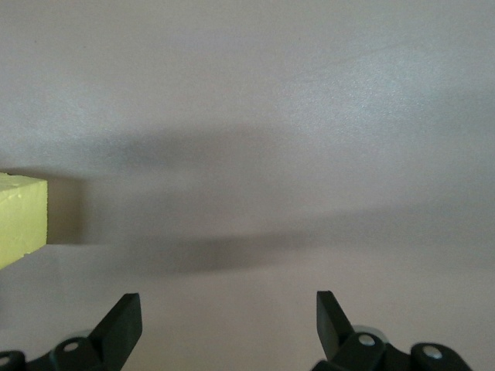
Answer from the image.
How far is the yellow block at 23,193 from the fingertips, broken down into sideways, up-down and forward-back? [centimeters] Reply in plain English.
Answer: To get to the yellow block at 23,193: 16.1 cm to the left, 4.7 cm up and 7.0 cm forward.
